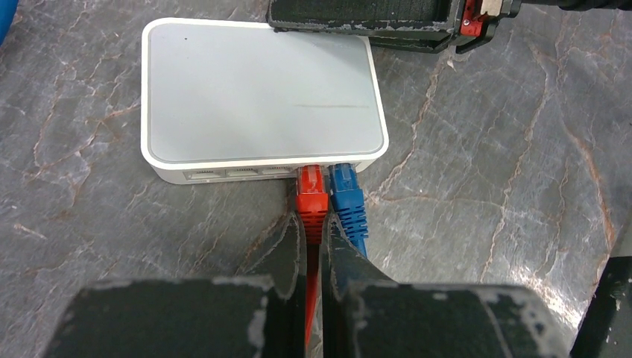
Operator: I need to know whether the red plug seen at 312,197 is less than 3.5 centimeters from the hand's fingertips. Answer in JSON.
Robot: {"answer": true}
